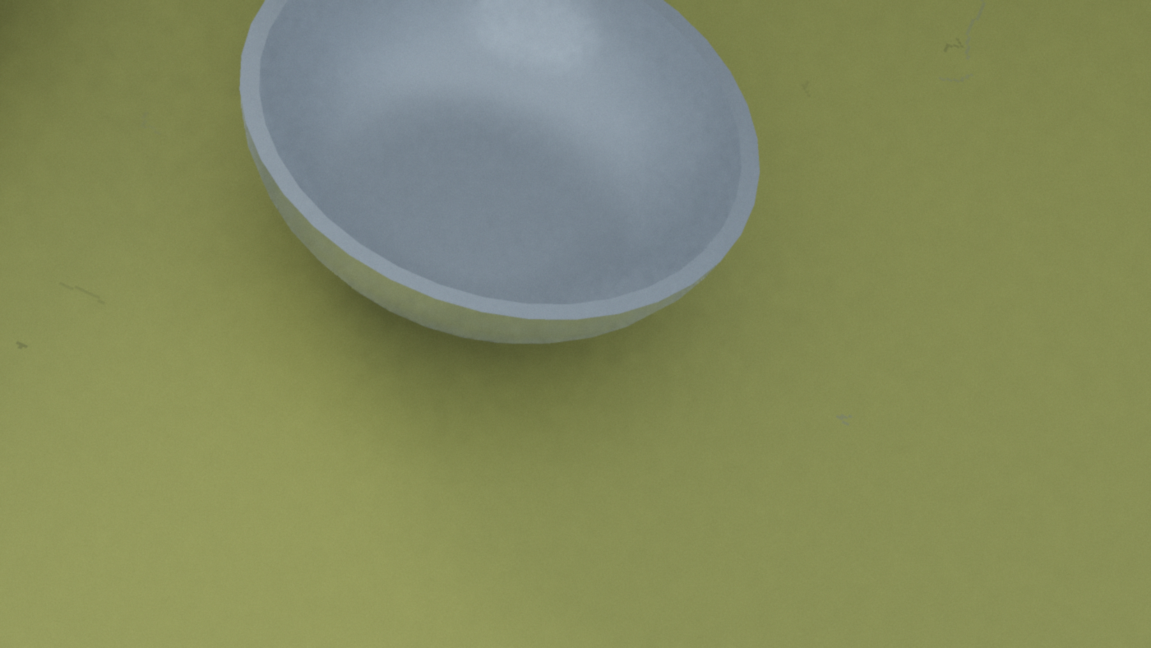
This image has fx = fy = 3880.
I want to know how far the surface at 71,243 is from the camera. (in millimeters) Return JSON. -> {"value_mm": 599}
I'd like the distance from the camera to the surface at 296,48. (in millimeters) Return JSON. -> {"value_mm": 616}
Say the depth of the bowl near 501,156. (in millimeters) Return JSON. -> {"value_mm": 628}
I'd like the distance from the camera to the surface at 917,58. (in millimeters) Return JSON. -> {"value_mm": 674}
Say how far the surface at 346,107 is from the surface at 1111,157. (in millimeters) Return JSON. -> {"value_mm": 138}
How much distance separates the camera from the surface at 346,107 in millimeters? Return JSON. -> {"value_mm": 624}
